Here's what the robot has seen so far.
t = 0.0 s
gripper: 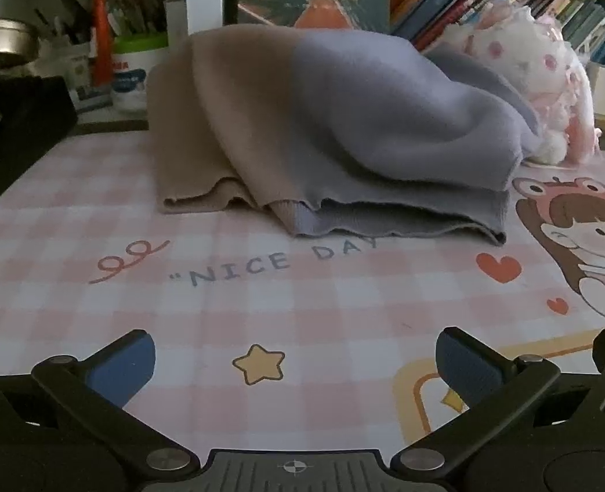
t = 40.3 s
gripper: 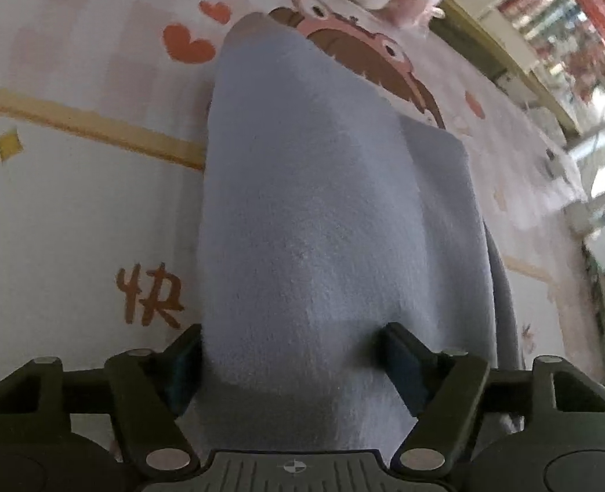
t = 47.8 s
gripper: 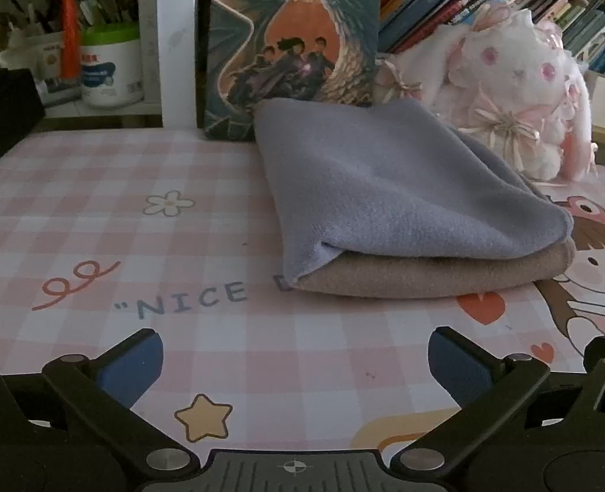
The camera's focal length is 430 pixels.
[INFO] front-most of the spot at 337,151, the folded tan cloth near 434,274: folded tan cloth near 434,274
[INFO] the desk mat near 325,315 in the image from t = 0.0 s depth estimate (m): 0.244
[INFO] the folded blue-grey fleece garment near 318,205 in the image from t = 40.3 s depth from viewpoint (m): 0.148
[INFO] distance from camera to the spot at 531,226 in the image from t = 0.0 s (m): 0.328
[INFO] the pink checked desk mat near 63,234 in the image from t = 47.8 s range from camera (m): 0.278
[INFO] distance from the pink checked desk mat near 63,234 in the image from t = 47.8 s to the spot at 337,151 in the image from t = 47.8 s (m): 0.201
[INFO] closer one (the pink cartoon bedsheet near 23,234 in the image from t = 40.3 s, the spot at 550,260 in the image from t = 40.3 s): pink cartoon bedsheet near 23,234 in the image from t = 40.3 s
